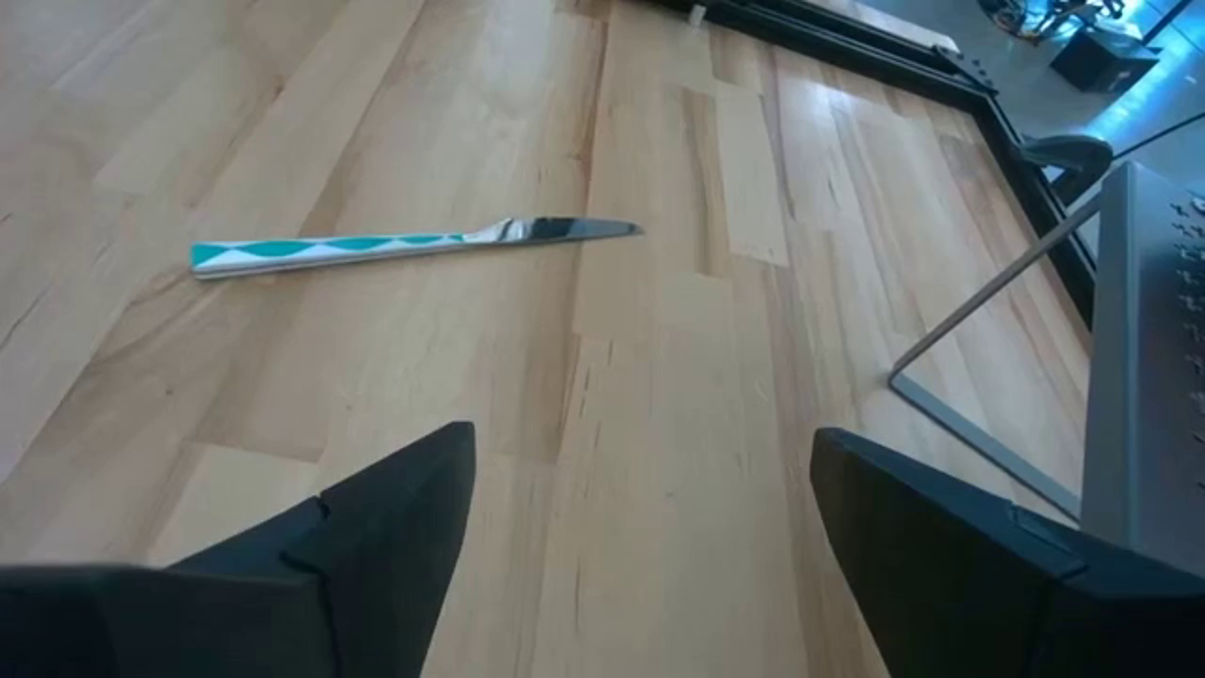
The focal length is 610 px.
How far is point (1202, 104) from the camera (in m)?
3.745
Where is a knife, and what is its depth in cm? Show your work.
Pixel: (407, 245)
Opposite edges: (190, 261), (639, 228)
Apparent span = √((639 − 190)² + (261 − 228)²) = 450 px
Physical span ≈ 22.7 cm
Depth = focal length × physical span ÷ apparent span = 610 × 22.7 ÷ 450 = 30.8 cm
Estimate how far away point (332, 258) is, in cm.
28.4
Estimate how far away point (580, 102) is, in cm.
42.6
